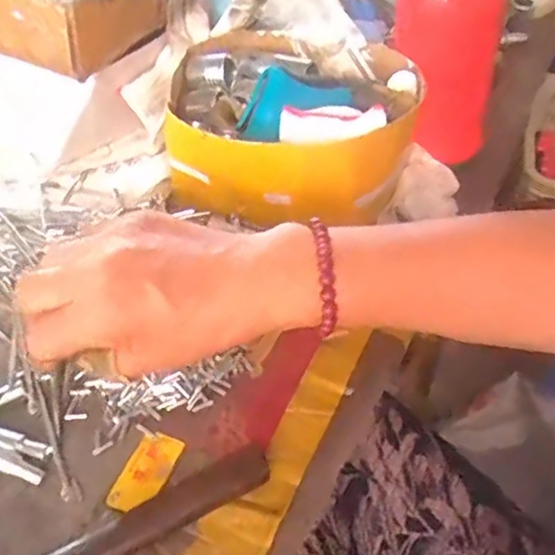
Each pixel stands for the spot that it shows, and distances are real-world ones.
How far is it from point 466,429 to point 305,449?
62.0 centimetres

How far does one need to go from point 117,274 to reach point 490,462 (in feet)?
2.449

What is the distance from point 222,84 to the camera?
46.8 cm

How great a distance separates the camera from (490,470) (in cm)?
89.9

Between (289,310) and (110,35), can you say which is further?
(110,35)

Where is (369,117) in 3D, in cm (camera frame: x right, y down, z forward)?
(6.2, -10.8, 41.3)

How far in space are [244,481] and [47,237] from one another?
0.243m

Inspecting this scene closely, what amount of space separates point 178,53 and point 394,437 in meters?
0.350

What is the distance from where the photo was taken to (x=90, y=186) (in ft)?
1.707

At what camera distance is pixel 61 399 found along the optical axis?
38.0cm

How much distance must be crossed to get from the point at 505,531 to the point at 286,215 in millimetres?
284

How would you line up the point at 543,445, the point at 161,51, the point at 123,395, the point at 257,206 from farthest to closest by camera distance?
the point at 543,445 > the point at 161,51 > the point at 257,206 > the point at 123,395

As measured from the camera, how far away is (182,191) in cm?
48.3

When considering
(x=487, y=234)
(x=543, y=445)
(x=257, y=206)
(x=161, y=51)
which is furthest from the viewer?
(x=543, y=445)

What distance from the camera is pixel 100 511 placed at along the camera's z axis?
334 mm

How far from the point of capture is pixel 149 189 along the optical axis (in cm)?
50.0

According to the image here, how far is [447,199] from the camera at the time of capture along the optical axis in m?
0.477

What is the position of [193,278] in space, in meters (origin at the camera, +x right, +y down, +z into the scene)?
(-0.042, 0.000, 0.320)

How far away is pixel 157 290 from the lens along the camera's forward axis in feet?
1.032

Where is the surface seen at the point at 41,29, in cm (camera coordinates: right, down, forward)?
(-16.5, -17.4, 43.9)

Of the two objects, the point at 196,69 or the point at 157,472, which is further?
the point at 196,69

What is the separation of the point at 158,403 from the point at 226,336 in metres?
0.079

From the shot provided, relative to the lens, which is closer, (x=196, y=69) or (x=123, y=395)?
(x=123, y=395)
